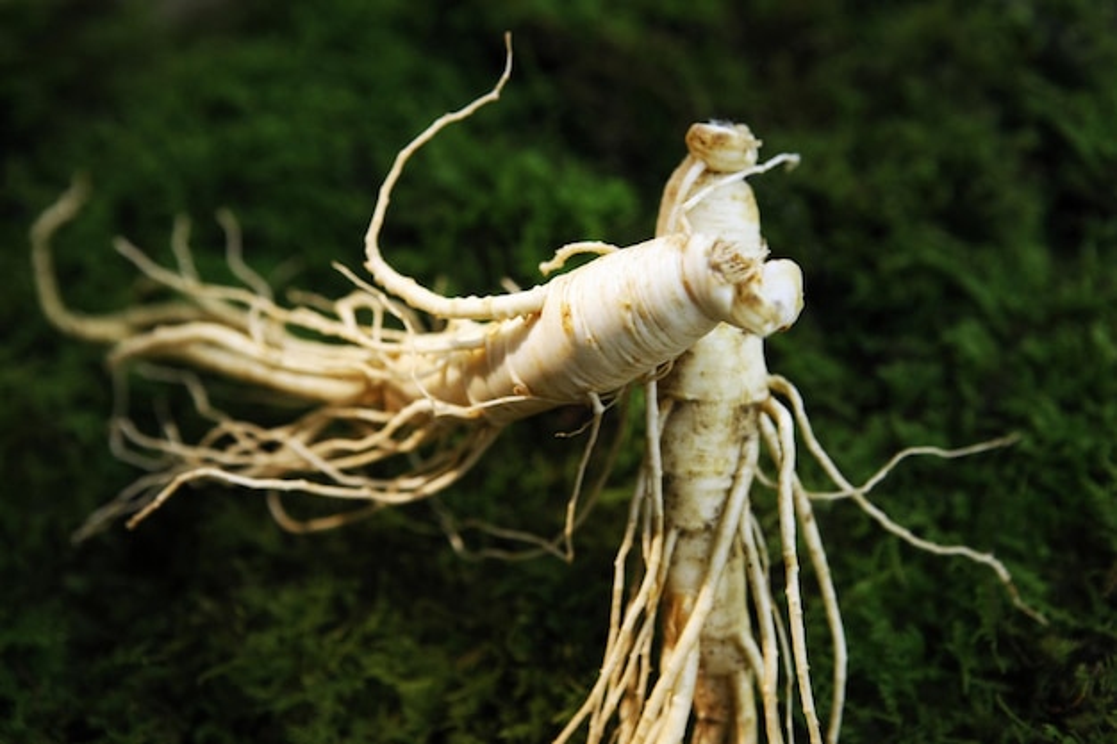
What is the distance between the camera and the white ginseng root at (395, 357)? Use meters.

0.323 m

